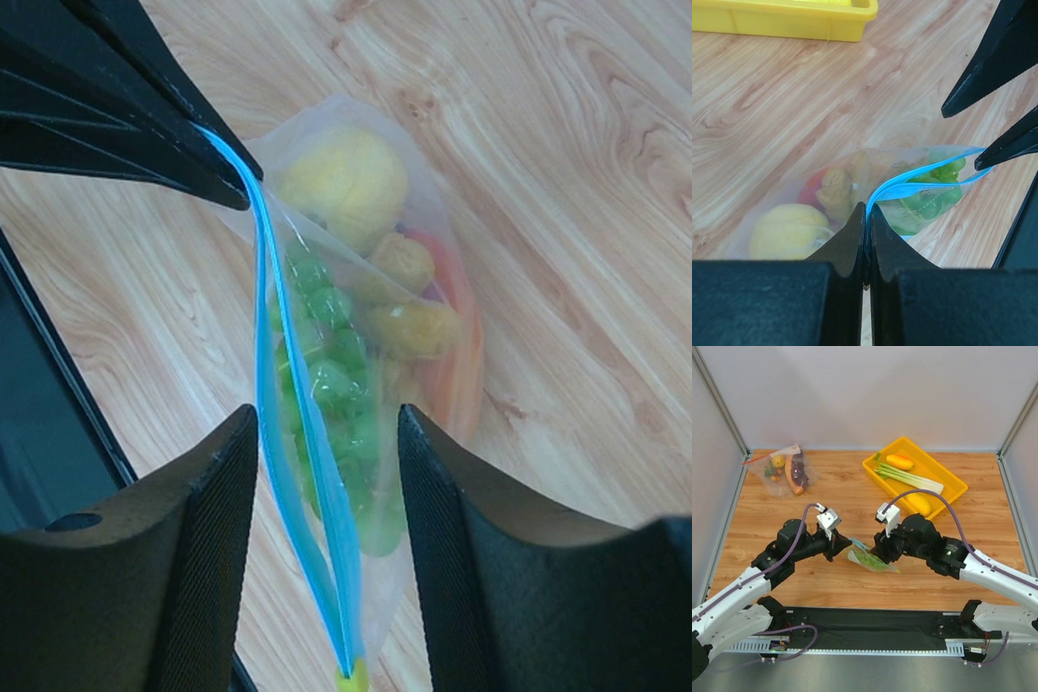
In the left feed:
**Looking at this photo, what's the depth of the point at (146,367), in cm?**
34.5

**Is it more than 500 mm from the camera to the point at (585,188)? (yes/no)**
No

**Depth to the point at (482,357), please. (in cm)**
31.5

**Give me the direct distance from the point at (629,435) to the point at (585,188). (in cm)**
14.3

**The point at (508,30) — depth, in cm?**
34.9

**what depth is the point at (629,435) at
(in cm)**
30.1

